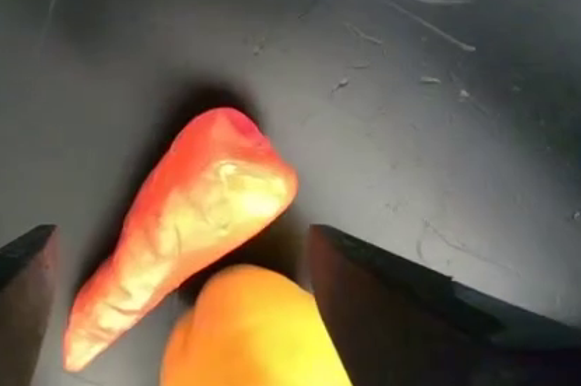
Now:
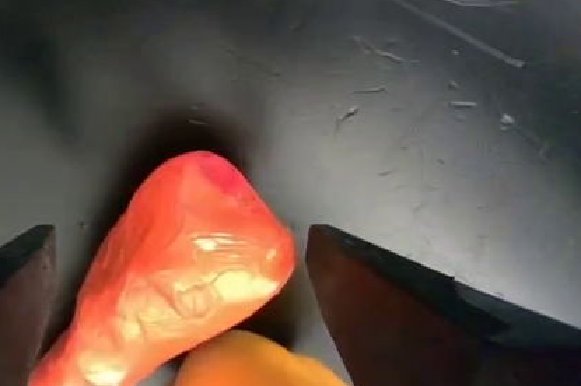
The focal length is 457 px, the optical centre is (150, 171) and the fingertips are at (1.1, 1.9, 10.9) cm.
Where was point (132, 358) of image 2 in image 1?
[167, 267]
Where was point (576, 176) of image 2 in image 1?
[519, 142]
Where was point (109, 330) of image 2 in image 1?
[152, 241]
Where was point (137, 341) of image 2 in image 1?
[173, 250]
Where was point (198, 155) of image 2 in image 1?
[223, 110]
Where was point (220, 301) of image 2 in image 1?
[239, 216]
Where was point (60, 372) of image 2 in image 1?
[106, 285]
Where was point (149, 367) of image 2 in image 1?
[179, 277]
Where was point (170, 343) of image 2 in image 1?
[198, 252]
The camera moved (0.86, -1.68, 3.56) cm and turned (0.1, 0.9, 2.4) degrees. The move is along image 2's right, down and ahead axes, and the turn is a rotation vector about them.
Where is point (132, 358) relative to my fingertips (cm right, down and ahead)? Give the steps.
Match in image 1: (167, 267)
Lens distortion: small
With the camera's turn undone = (167, 267) rotated by (-0.1, -0.9, -2.4) degrees = (164, 267)
Disparity in y = 267 − 358 = -91 px
Pixels from centre = 267 − 171 = 96 px
Depth = (focal length × move down − pixels from centre × move ahead) ÷ disparity = (457 × (-1.68) − 96 × 3.56) ÷ (-91) = (-767.76 − 341.76) ÷ (-91) = -1109.52 ÷ (-91) = 12.2 cm
Right of the camera = (x − centre x) × depth ÷ focal length = (132 − 150) × 12.2 ÷ 457 = -0.5 cm
Down from the camera = (y − centre y) × depth ÷ focal length = (358 − 171) × 12.2 ÷ 457 = 5.0 cm
Offset = (right, down, depth) − fingertips = (-0.5, 5.0, 12.2) − (1.1, 1.9, 10.9) = (-1.6, 3.1, 1.3) cm
Would closing now pinch that exact spot? no
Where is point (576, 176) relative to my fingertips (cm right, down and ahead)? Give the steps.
Match in image 1: (519, 142)
Lens distortion: small
With the camera's turn undone = (519, 142) rotated by (-0.1, -0.9, -2.4) degrees = (506, 128)
Disparity in x = 506 − 576 = -70 px
Pixels from centre = 506 − 150 = 356 px
Depth = (focal length × move right − pixels from centre × move ahead) ÷ disparity = (457 × 0.86 − 356 × 3.56) ÷ (-70) = (393.02 − 1267.36) ÷ (-70) = -874.34 ÷ (-70) = 12.5 cm
Right of the camera ≈ 11.8 cm
Down from the camera ≈ 0.2 cm
Offset = (right, down, depth) − fingertips = (11.8, 0.2, 12.5) − (1.1, 1.9, 10.9) = (10.7, -1.7, 1.6) cm
Would closing now pinch that exact spot? no
